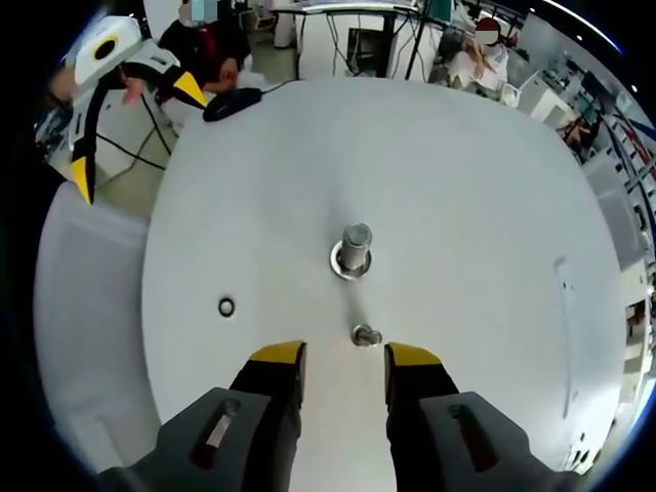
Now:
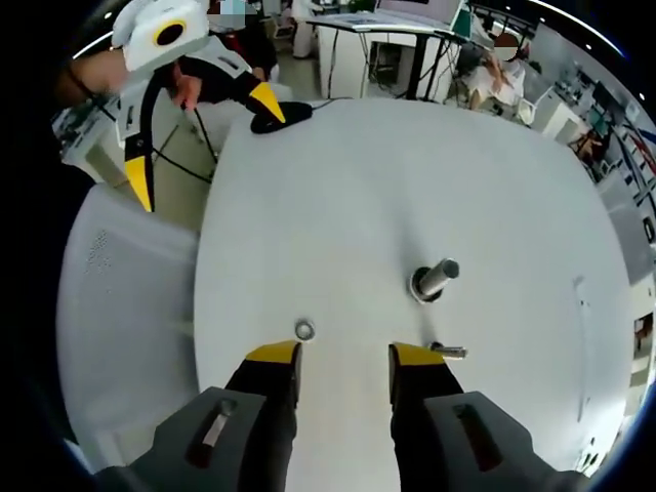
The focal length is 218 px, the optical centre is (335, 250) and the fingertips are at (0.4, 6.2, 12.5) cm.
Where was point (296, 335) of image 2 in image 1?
[220, 312]
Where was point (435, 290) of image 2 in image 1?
[358, 263]
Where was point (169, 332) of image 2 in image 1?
[122, 314]
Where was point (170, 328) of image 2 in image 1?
[123, 310]
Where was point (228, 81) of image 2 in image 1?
[159, 76]
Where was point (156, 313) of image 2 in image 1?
[111, 295]
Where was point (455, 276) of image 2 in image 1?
[364, 241]
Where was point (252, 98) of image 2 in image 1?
[177, 89]
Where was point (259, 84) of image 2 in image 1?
[183, 75]
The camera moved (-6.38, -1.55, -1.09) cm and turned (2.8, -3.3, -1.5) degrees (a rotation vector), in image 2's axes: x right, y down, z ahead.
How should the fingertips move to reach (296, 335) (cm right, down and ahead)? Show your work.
Same point in image 1: (220, 312)
Lens distortion: too large to triangulate
Depth by eye ≈ 19.5 cm
Right of the camera ≈ -3.8 cm
Down from the camera ≈ 8.1 cm
Offset = (right, down, depth) - fingertips = (-3.8, 8.1, 19.5) - (0.4, 6.2, 12.5) = (-4.2, 1.9, 7.0) cm
Is that point where the fingertips would close? no
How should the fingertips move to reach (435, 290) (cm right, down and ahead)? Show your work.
Same point in image 1: (358, 263)
Lens distortion: too large to triangulate
Depth by eye ≈ 17.4 cm
Right of the camera ≈ 8.6 cm
Down from the camera ≈ 3.5 cm
Offset = (right, down, depth) - fingertips = (8.6, 3.5, 17.4) - (0.4, 6.2, 12.5) = (8.2, -2.7, 4.9) cm
Is that point where the fingertips would close? no
